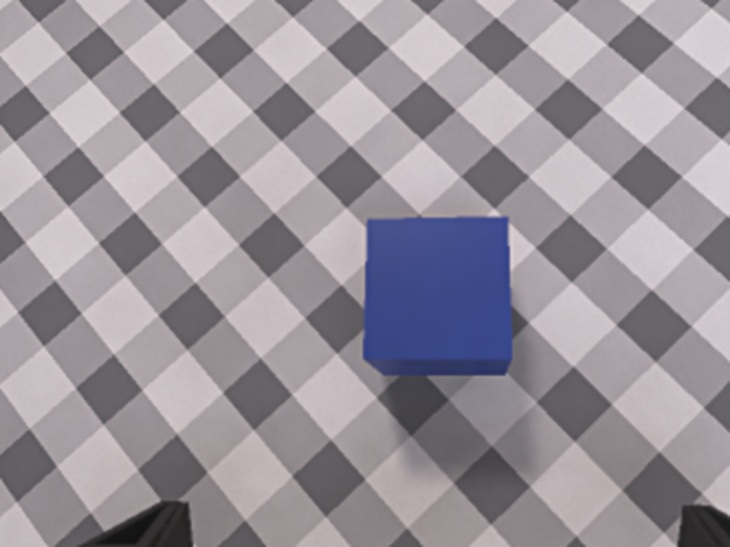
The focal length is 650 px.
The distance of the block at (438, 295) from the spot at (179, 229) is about 83mm.
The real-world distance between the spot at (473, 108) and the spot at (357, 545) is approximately 117mm.
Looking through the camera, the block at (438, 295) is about 135mm away.
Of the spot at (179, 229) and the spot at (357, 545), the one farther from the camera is the spot at (179, 229).
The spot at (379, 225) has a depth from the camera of 141mm.
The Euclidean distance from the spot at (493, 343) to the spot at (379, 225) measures 35mm.
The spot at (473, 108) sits 178mm from the camera.
